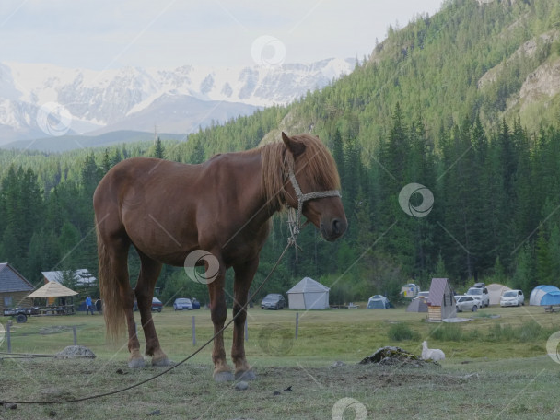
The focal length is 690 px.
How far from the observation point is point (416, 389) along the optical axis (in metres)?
7.10

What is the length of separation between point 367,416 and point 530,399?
1709 mm

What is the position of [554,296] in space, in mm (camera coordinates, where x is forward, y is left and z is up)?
(62574, -24291, -7643)

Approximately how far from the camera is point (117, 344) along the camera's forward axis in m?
9.83

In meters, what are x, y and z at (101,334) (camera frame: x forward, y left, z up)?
(40.95, 10.60, -7.43)

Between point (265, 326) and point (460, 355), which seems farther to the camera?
point (265, 326)

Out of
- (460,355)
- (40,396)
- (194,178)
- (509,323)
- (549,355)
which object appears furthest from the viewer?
(509,323)

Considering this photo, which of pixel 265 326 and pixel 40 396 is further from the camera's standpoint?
pixel 265 326

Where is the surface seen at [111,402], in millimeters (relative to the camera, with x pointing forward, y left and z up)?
(6709, 1638, -1871)

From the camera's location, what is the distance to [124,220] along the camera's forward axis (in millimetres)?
9102

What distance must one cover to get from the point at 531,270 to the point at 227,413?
243 ft

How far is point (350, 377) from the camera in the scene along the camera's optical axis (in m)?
8.11

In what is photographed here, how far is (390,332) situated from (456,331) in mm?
3517

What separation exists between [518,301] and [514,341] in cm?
3125

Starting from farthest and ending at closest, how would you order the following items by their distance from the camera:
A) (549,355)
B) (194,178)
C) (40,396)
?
1. (549,355)
2. (194,178)
3. (40,396)

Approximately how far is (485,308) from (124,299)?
59.0 m

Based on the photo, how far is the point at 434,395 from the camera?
262 inches

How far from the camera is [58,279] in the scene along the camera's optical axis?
78.2 m

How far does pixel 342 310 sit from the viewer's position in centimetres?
6796

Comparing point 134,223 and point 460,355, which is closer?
point 134,223

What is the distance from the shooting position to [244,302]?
804cm

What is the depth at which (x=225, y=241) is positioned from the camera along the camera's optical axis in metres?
7.81

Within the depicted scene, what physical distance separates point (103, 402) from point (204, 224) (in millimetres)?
2293
